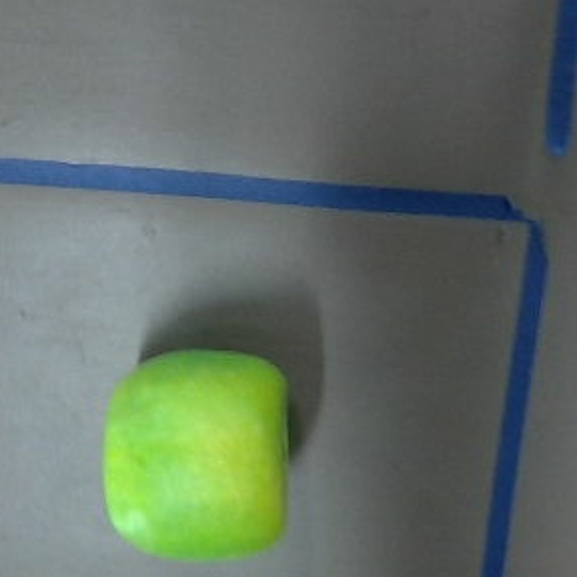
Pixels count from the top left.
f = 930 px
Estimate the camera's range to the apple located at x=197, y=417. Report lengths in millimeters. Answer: about 326mm
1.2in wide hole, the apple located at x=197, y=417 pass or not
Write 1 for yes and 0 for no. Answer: 0
